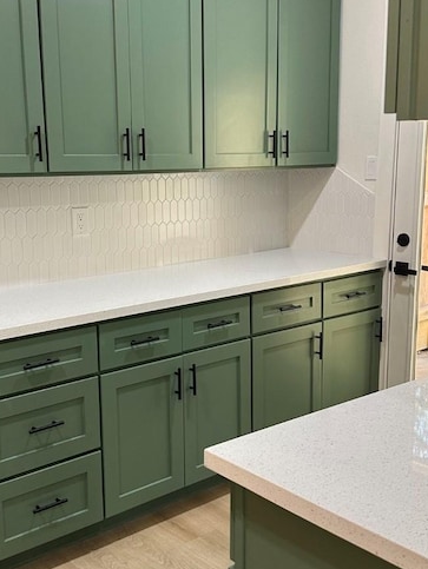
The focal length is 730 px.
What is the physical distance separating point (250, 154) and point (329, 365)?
1040 millimetres

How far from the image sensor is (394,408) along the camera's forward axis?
157 cm

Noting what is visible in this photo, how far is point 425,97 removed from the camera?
105 cm

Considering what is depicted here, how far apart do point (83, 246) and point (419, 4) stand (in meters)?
2.26

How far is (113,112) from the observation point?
9.15ft

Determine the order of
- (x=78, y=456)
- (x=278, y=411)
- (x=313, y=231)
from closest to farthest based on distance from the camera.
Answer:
1. (x=78, y=456)
2. (x=278, y=411)
3. (x=313, y=231)

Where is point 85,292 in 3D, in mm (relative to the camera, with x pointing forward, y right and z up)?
(2836, -505, -33)

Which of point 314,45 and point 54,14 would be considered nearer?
point 54,14

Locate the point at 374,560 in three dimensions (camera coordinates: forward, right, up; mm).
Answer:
(1133, 246, -425)

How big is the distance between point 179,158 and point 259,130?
1.63 feet

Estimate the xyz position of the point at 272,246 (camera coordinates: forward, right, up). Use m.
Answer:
(3.92, 0.31, 0.20)

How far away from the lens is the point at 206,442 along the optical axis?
2.97 m

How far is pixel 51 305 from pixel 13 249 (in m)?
0.43

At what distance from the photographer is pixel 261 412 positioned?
3143mm

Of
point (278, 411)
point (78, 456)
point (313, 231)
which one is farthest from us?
point (313, 231)

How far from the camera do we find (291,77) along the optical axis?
3.44 meters

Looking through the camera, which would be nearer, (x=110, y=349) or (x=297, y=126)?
(x=110, y=349)

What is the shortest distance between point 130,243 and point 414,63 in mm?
2333

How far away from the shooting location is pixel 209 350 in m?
2.90

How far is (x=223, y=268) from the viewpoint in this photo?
339 centimetres

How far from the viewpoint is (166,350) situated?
276cm

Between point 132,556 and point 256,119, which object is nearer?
point 132,556

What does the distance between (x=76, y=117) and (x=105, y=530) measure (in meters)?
1.59
